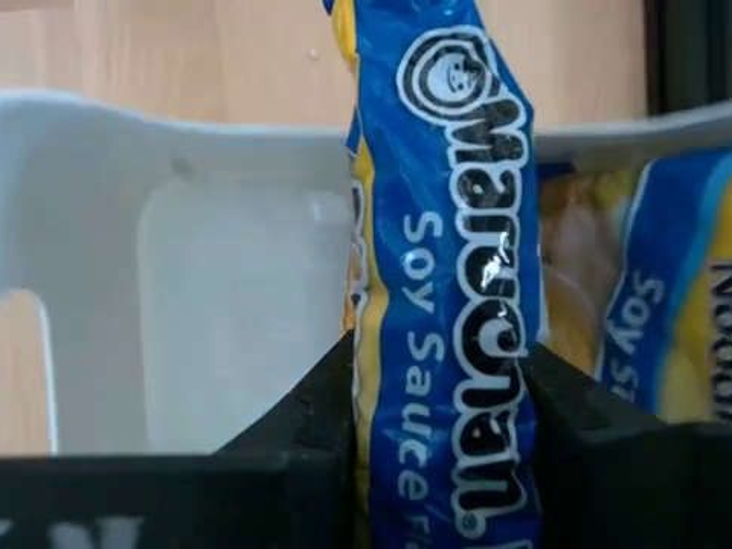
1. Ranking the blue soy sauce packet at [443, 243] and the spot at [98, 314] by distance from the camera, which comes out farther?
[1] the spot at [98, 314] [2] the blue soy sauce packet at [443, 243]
1
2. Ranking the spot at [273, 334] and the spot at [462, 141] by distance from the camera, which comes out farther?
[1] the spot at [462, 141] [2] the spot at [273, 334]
2
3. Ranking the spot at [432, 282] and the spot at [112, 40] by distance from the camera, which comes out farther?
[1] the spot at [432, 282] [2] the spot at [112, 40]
2
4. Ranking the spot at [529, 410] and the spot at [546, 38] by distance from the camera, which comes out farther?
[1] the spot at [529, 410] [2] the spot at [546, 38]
2
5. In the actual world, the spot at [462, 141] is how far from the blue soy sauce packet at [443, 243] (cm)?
1.5 cm.
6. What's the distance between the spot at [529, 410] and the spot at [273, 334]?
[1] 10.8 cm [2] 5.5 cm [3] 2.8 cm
1
